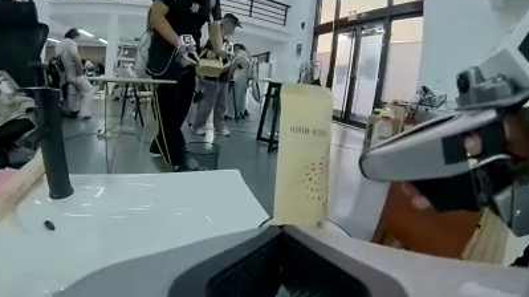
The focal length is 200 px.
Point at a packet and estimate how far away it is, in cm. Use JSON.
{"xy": [301, 154], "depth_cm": 16.5}
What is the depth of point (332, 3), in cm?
508.0
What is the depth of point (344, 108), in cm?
487.8
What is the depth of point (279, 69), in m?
6.672
